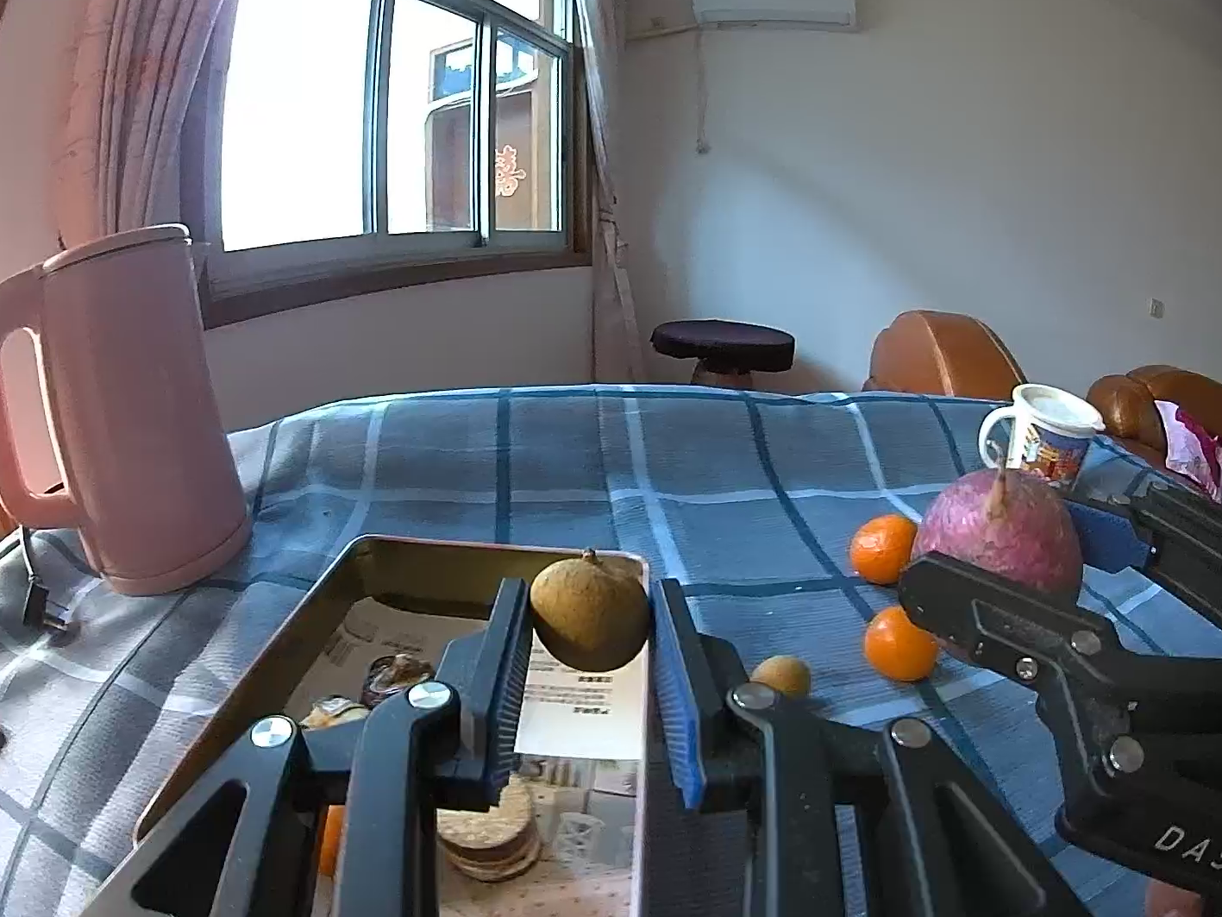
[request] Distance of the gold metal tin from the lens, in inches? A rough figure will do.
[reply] 10 in.
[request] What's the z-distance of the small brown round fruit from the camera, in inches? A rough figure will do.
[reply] 4 in.
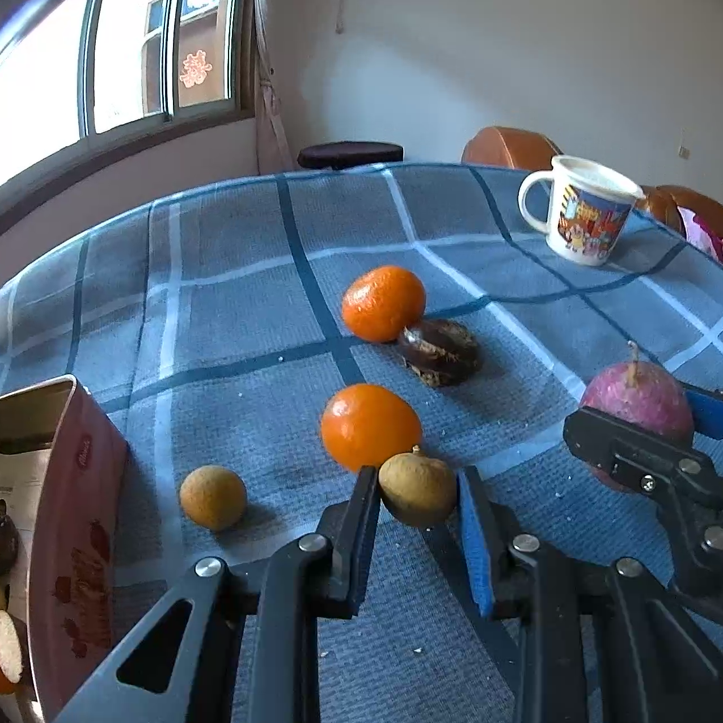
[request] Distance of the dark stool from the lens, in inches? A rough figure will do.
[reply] 62 in.
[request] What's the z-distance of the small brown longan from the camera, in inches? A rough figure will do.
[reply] 4 in.
